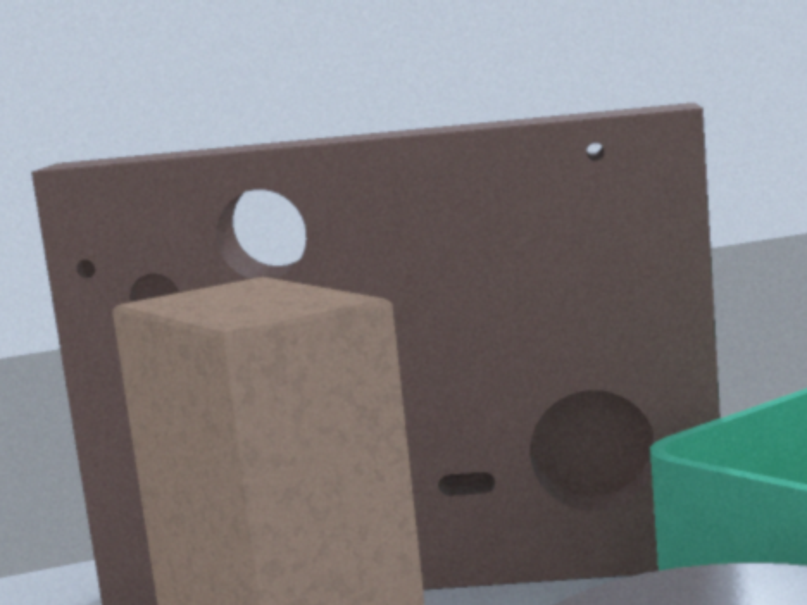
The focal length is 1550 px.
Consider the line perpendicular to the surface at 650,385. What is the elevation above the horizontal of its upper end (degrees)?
approx. 0 degrees
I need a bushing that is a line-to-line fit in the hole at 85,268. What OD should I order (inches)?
approx. 0.2 in
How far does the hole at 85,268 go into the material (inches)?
approx. 0.2 in
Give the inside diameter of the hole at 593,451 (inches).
approx. 1.3 in
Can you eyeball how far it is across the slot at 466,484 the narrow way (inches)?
approx. 0.2 in
